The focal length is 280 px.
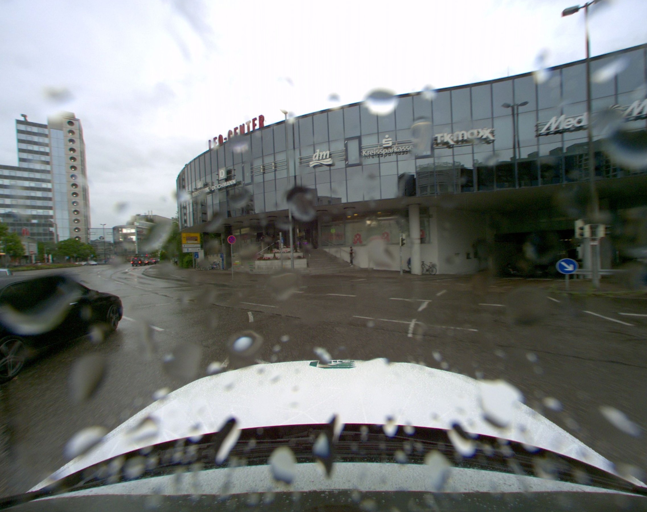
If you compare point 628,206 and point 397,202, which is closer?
point 397,202

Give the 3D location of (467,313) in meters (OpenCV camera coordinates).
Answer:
(3.81, 1.49, 7.24)

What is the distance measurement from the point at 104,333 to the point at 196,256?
3793 centimetres

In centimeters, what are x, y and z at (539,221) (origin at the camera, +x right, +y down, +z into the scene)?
(2151, -340, 2714)

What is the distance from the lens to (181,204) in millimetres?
39583

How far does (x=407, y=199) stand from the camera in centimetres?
1884

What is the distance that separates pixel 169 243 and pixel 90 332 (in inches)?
1850

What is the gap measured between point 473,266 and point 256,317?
26116 millimetres

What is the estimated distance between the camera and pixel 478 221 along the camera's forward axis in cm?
2848

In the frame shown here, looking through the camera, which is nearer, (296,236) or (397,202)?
(397,202)

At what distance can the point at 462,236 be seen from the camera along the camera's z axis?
26043 mm

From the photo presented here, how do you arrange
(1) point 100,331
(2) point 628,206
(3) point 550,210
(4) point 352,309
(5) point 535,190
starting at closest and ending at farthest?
1. (1) point 100,331
2. (4) point 352,309
3. (5) point 535,190
4. (2) point 628,206
5. (3) point 550,210

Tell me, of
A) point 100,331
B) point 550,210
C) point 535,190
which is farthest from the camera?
point 550,210

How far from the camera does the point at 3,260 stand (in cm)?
5998

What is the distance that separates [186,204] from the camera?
3216 centimetres

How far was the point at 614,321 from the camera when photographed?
5.87 meters

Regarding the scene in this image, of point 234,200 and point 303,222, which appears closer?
point 234,200

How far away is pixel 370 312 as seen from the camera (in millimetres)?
7731

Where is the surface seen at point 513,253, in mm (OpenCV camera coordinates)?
(24952, -353, 35738)

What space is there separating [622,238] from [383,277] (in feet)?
120

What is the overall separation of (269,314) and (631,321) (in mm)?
8281

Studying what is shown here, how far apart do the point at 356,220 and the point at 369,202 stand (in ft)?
23.4

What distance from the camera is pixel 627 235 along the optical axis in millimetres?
29513
